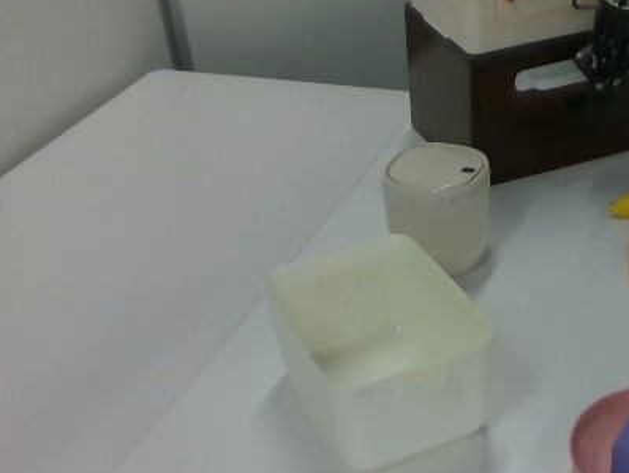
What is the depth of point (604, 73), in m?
1.381
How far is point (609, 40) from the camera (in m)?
1.324
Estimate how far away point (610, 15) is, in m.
1.281
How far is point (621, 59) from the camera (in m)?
1.361
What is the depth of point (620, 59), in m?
1.365
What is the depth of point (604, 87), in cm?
140.8
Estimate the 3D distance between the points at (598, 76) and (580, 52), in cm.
5.2
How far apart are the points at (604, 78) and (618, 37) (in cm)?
9.8
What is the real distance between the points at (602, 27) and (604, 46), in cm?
3.3
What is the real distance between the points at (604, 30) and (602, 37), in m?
0.014
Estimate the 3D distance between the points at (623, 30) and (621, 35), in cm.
0.8
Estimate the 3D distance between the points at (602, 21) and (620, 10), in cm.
3.5
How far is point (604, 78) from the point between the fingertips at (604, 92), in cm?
3.9
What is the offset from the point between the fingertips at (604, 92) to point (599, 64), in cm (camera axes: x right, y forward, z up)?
-1.6, -4.3, 3.1
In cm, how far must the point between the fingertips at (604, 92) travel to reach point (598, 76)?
5.9
